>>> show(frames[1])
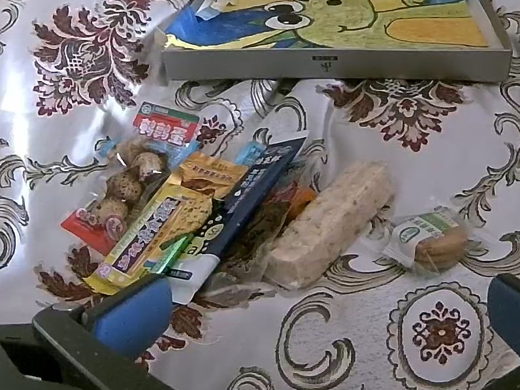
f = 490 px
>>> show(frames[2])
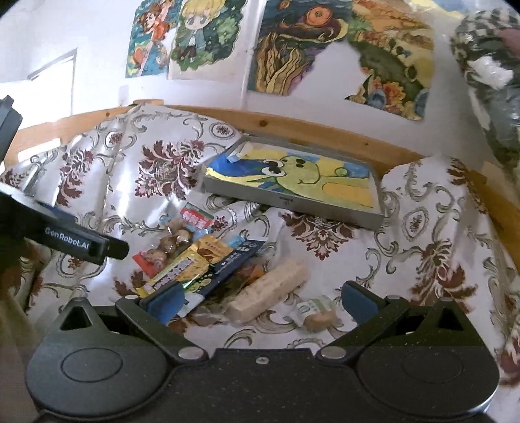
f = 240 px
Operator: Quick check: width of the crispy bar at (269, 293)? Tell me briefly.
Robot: Best guess: 1.6 inches.
